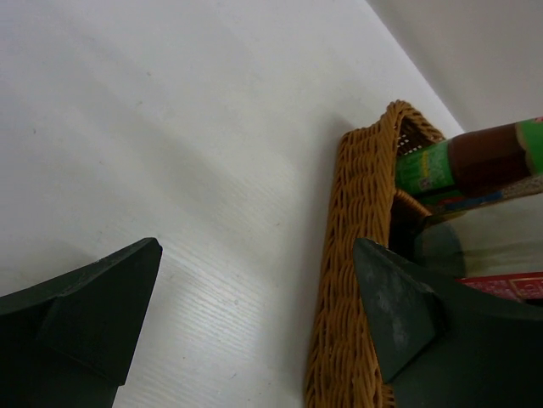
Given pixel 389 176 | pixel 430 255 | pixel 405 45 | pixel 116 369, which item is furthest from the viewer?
pixel 405 45

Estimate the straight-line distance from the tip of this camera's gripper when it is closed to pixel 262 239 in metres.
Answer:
0.097

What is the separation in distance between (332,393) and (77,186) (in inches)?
7.93

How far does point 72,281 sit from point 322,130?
10.61 inches

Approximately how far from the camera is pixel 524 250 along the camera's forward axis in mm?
198

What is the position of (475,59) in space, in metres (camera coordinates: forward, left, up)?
(0.492, -0.316, 0.225)

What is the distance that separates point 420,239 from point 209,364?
0.550 feet

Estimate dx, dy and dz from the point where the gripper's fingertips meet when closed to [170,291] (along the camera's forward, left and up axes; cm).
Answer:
(4.6, 5.2, -3.2)

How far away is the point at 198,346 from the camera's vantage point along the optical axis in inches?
7.79

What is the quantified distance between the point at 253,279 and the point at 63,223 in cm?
12.2

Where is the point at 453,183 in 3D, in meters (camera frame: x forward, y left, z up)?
(0.258, -0.148, 0.020)

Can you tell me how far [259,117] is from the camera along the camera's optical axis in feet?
0.894

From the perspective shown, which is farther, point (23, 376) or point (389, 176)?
point (389, 176)

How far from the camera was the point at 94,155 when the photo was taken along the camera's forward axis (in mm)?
188

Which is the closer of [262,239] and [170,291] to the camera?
[170,291]

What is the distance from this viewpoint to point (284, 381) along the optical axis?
8.99 inches

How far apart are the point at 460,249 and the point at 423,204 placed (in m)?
0.068

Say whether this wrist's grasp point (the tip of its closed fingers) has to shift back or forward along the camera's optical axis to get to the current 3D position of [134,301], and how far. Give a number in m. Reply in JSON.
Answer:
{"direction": "back", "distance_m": 0.026}

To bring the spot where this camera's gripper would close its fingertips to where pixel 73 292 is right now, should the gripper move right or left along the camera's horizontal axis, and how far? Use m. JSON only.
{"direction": "left", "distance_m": 0.046}

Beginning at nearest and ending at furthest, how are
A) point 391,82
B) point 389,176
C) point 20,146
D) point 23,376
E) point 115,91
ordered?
point 23,376 → point 20,146 → point 115,91 → point 389,176 → point 391,82

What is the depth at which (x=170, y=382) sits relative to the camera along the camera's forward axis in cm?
18.4

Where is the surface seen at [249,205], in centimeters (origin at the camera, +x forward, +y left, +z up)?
(24.5, 1.2, 0.3)

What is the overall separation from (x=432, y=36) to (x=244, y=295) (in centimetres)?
48.9

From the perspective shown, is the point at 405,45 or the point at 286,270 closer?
the point at 286,270

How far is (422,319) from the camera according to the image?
0.083 metres

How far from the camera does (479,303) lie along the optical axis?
0.073m

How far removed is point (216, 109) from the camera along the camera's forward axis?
0.249 meters
